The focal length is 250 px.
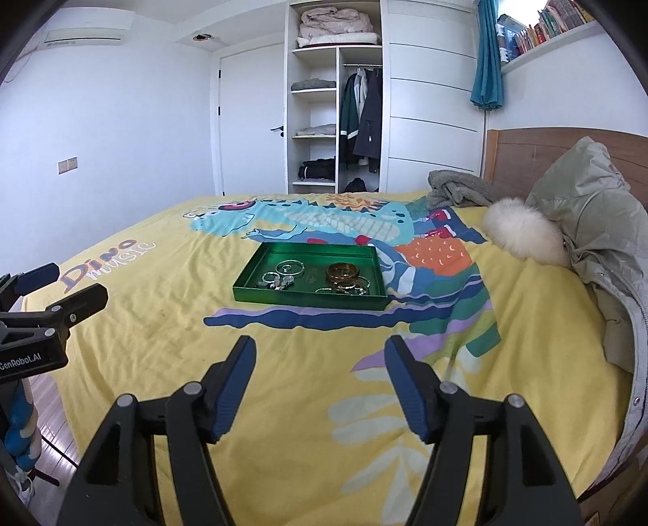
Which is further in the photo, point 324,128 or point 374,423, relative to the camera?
point 324,128

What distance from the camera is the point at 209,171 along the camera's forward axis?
2.451 m

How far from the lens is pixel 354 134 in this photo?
5.238 ft

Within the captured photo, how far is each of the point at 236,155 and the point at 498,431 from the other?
2.834 meters

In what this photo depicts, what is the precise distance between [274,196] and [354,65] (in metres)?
1.336

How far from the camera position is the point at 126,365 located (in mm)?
310

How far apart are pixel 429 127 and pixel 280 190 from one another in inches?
62.22

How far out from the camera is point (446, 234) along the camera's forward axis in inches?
26.35

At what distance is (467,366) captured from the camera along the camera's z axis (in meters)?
0.291

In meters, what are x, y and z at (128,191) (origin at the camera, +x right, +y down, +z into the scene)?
(-1.587, -0.667, 1.507)

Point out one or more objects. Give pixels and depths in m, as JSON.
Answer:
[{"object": "grey folded cloth", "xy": [458, 188], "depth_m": 0.806}, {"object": "green tray", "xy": [308, 302], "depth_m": 0.466}]

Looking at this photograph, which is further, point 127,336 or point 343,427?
point 127,336

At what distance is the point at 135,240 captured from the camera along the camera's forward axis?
2.585ft

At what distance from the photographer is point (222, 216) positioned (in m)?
0.983

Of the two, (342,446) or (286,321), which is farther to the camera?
(286,321)

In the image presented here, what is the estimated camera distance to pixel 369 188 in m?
1.959

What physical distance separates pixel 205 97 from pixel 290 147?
1456 mm

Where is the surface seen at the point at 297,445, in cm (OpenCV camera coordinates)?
(-2.8, 20.0, 23.5)
